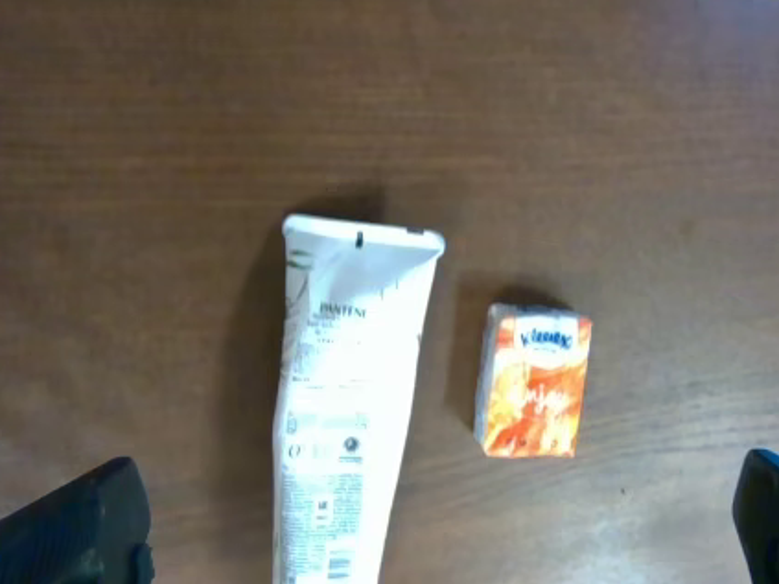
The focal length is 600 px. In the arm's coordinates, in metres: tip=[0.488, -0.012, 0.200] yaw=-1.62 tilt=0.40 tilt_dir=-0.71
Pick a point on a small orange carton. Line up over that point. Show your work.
Small orange carton: pixel (536, 336)
Where the gripper would land: (342, 296)
Gap right in the picture ≈ 0.096 m
Gap up in the picture ≈ -0.025 m
Picture right, in the arm's axes = (cos(yaw), sin(yaw)) = (cos(-1.62), sin(-1.62)) = (-0.049, -0.999)
Picture up, in the arm's axes = (-sin(yaw), cos(yaw)) = (0.999, -0.049)
Move = gap right × picture right + gap up × picture up = 0.096 × (-0.049, -0.999) + (-0.025) × (0.999, -0.049) = (-0.030, -0.095) m
Target = tip + move = (0.488, -0.012) + (-0.030, -0.095) = (0.458, -0.107) m
Distance to move = √((-0.030)² + (-0.095)²) = 0.100 m
Lined up to begin with (within 0.02 m)? 0.100 ≥ 0.02, so no
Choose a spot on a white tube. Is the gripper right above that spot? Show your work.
White tube: pixel (360, 264)
Where the gripper would land: (342, 296)
Gap right in the picture ≈ 0.008 m
Gap up in the picture ≈ 0.013 m
Picture right, in the arm's axes = (cos(yaw), sin(yaw)) = (cos(-1.62), sin(-1.62)) = (-0.049, -0.999)
Picture up, in the arm's axes = (-sin(yaw), cos(yaw)) = (0.999, -0.049)
Move = gap right × picture right + gap up × picture up = 0.008 × (-0.049, -0.999) + 0.013 × (0.999, -0.049) = (0.013, -0.009) m
Target = tip + move = (0.488, -0.012) + (0.013, -0.009) = (0.501, -0.021) m
Distance to move = √(0.013² + (-0.009)²) = 0.016 m
Lined up (within 0.02 m)? 0.016 < 0.02, so yes
